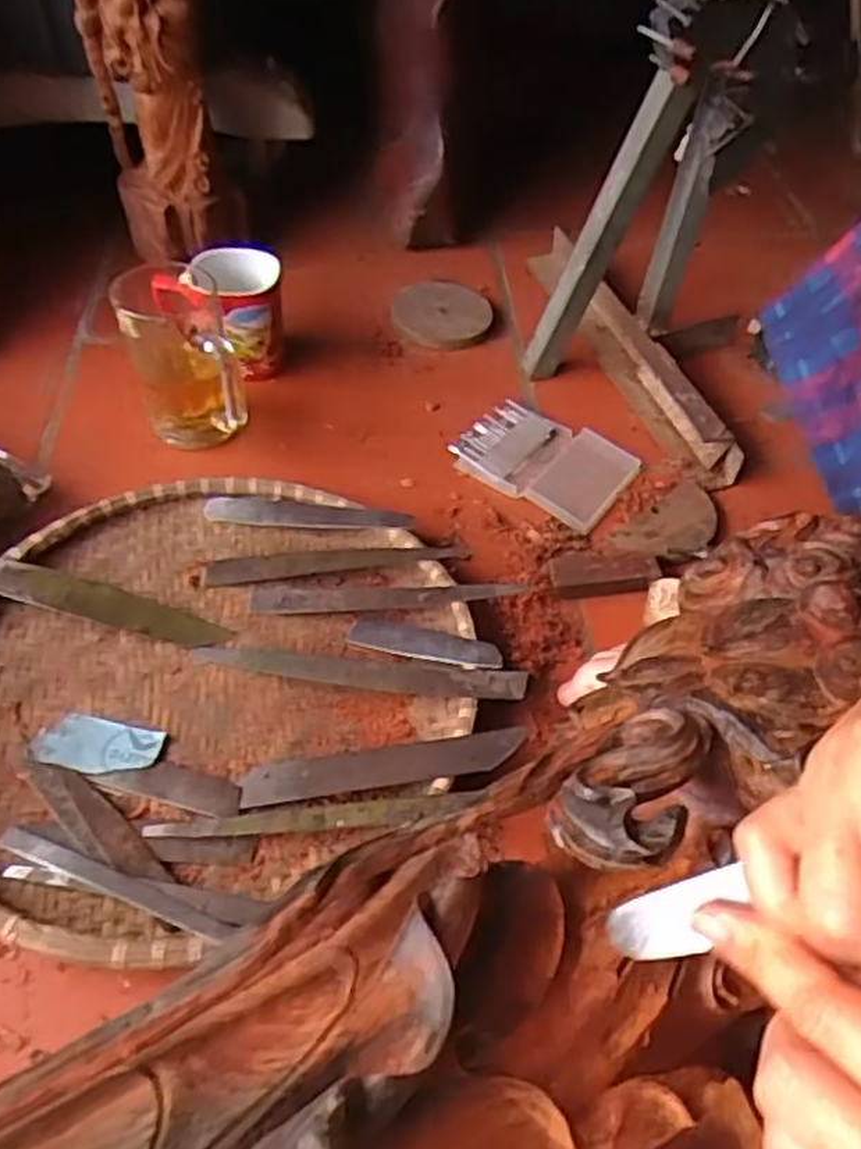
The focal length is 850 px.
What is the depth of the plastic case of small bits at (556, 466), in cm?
71.8
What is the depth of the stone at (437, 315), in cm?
84.4
